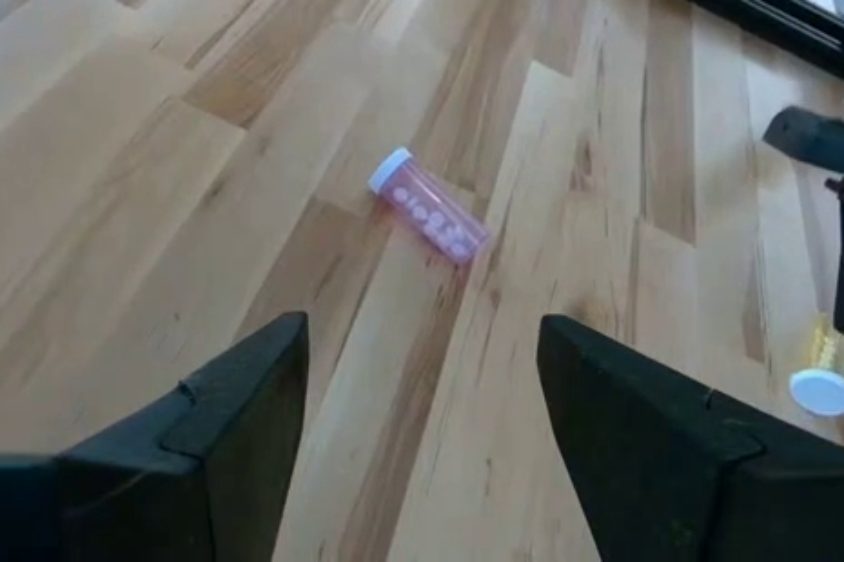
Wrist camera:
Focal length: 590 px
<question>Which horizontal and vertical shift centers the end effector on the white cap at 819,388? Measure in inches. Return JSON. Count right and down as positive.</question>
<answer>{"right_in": 8.6, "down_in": 4.8}</answer>
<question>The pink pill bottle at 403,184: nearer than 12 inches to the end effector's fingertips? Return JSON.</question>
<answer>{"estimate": true}</answer>
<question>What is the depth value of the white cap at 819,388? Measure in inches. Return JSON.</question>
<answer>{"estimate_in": 12.0}</answer>
